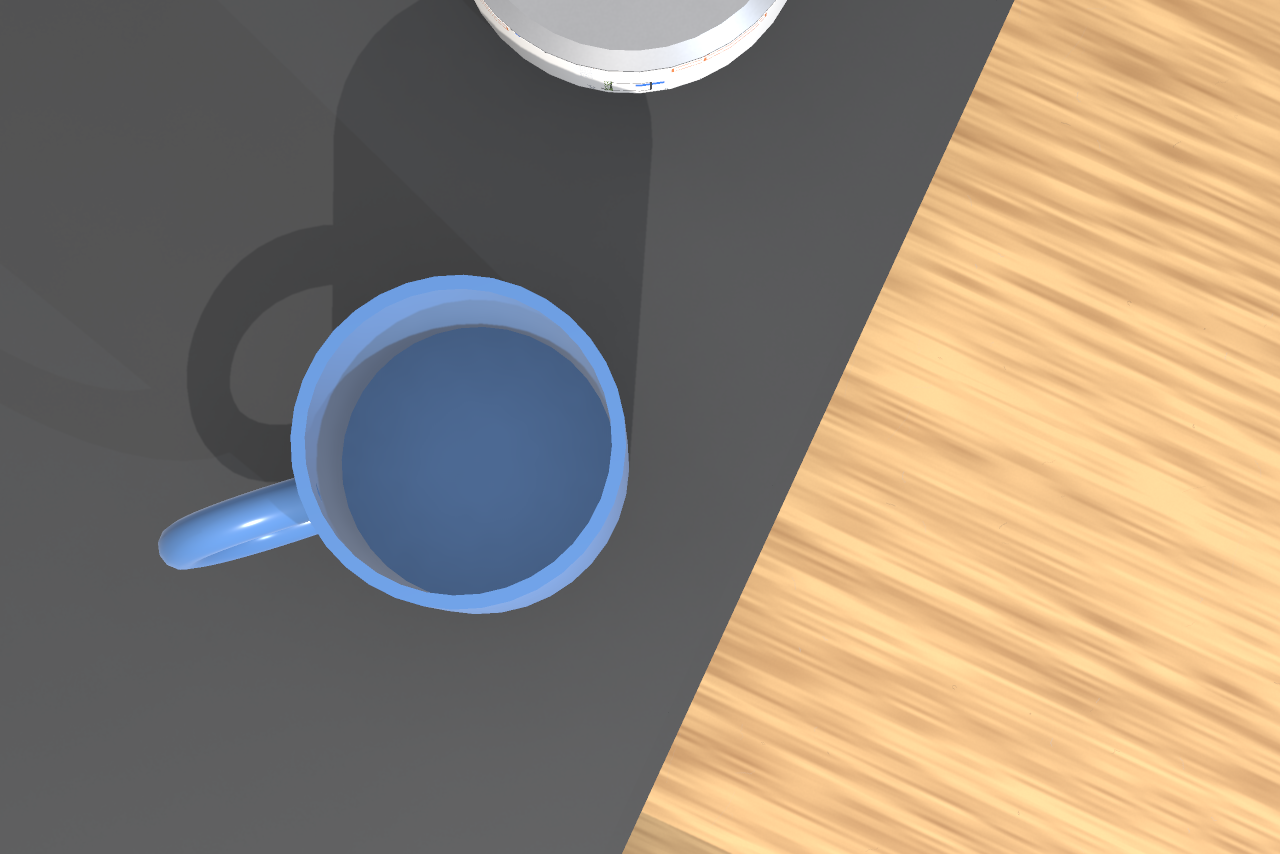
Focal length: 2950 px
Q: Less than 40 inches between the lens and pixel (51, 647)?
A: Yes
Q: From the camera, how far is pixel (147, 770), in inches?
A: 27.5 inches
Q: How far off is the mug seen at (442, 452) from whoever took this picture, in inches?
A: 27.6 inches
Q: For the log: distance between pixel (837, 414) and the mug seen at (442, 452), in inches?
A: 18.1 inches
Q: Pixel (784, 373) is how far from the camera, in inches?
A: 27.8 inches
